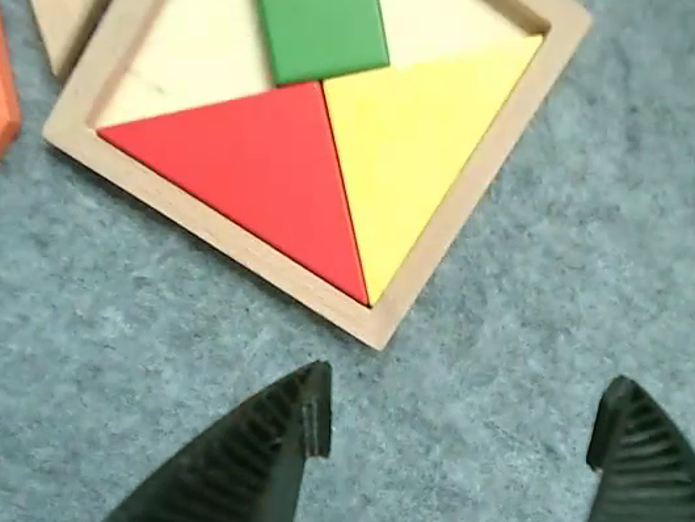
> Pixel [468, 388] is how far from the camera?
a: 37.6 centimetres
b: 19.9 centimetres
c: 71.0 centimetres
b
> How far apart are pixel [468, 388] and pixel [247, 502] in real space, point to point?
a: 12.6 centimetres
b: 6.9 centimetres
a
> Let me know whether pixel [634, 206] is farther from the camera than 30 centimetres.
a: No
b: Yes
a
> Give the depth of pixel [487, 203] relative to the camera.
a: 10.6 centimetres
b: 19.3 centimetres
b
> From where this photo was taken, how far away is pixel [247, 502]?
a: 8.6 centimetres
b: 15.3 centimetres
a
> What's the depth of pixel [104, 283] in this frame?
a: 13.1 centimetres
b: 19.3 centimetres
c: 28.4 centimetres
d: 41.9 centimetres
b
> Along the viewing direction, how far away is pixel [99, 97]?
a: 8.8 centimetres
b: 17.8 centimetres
b
